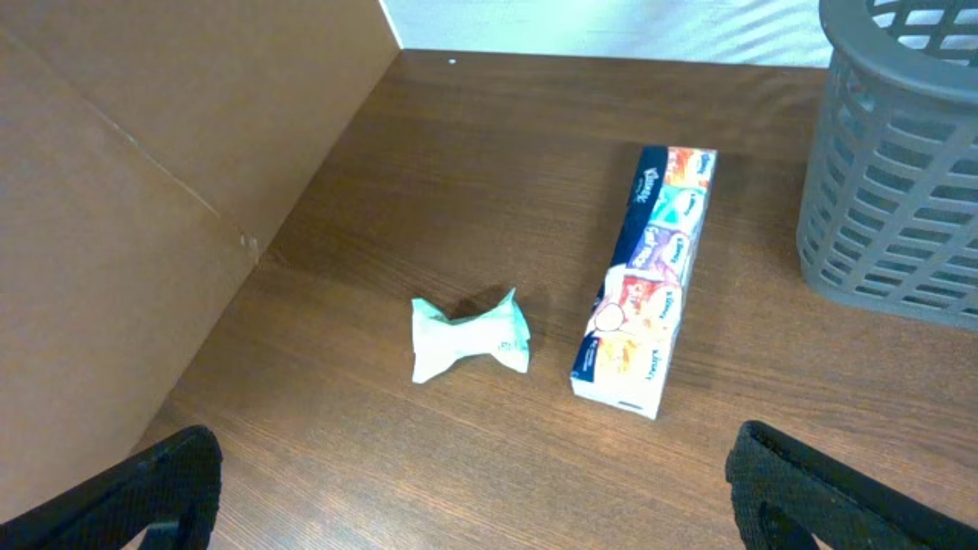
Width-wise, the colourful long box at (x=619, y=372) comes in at 67 mm.
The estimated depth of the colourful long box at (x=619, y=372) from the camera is 406 mm.
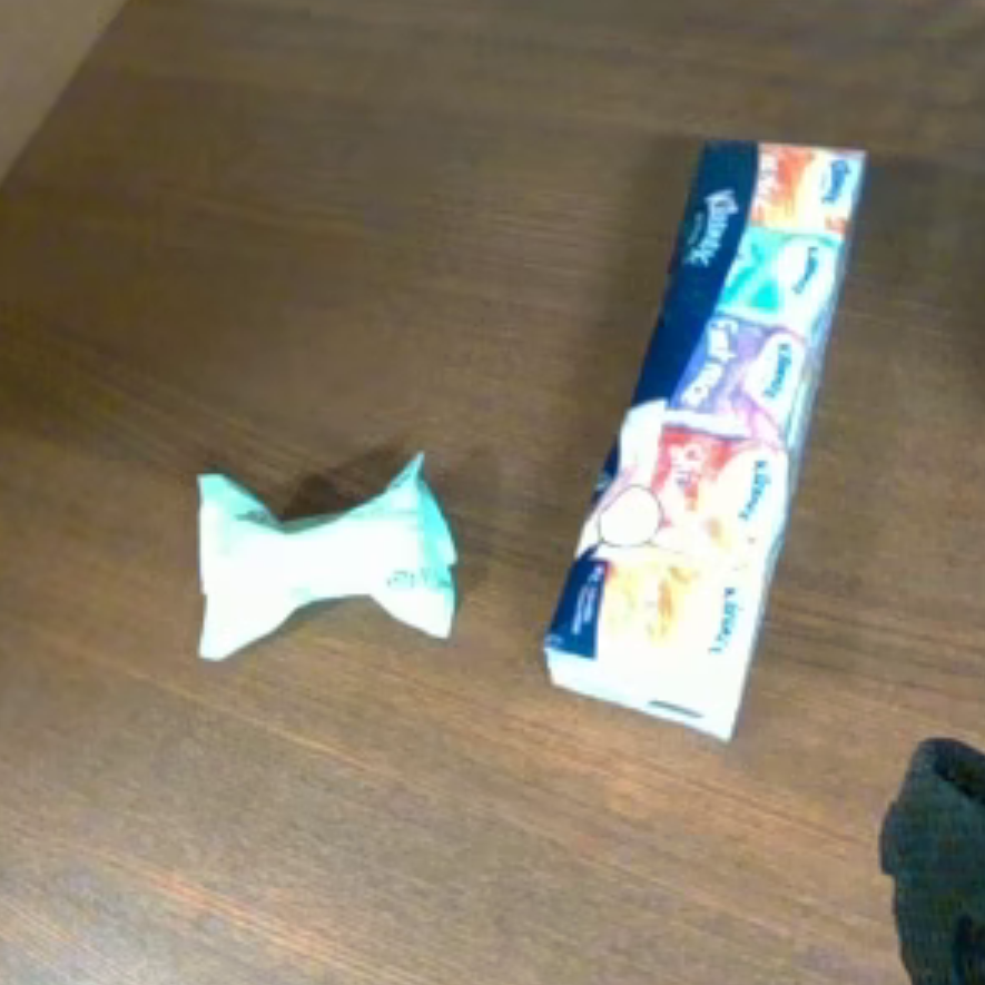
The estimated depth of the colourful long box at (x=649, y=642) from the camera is 405 mm.
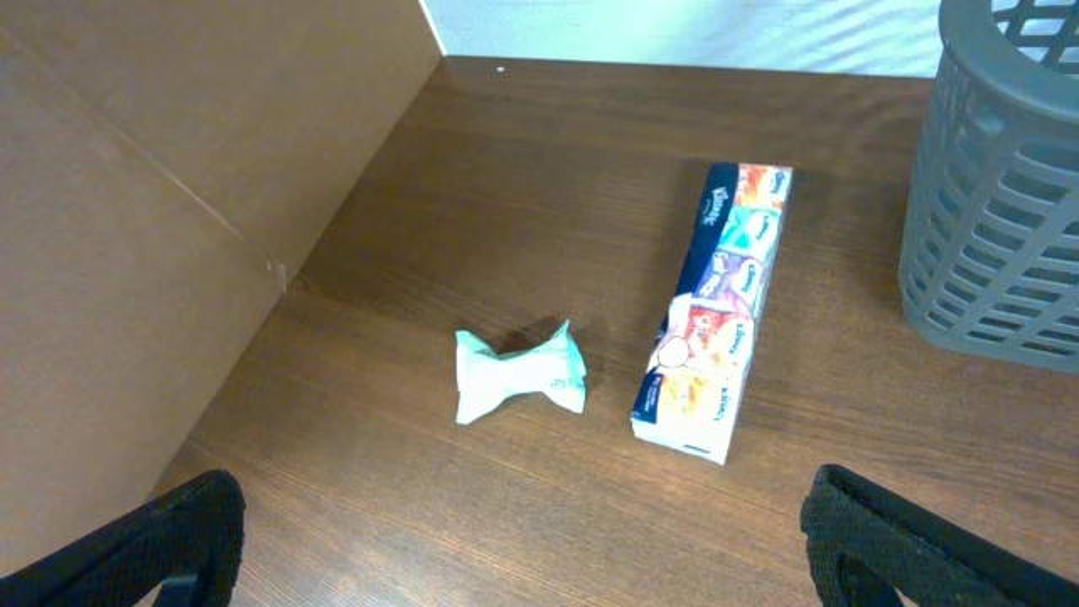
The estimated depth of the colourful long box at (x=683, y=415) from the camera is 405 mm.
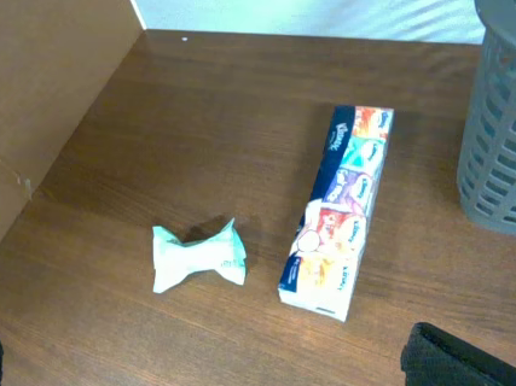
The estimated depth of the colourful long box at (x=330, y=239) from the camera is 424 mm.
